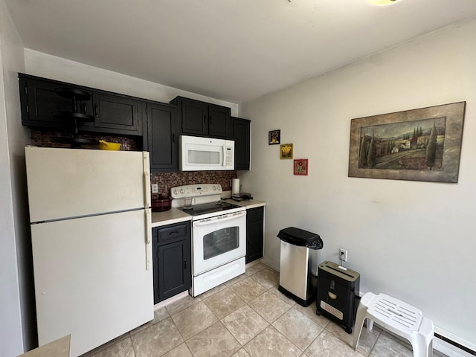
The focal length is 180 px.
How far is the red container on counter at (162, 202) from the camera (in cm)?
221.1
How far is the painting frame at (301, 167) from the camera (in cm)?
228.7
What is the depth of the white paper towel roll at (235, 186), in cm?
302.0
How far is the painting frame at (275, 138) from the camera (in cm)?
258.6
